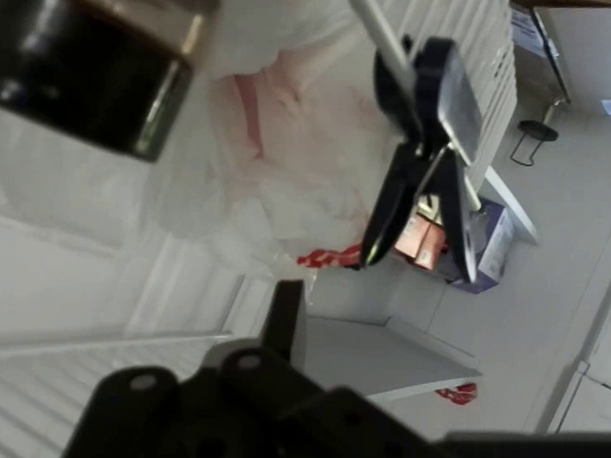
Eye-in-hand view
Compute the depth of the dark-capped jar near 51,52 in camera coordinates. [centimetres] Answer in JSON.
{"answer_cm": 9.9}
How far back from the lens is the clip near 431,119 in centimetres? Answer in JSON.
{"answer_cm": 14.3}
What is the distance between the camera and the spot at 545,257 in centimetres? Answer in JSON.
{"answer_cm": 133.8}
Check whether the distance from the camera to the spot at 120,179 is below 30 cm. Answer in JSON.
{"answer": true}
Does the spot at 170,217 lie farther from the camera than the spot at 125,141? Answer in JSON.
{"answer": true}
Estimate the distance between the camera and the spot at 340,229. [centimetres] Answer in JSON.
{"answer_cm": 22.8}
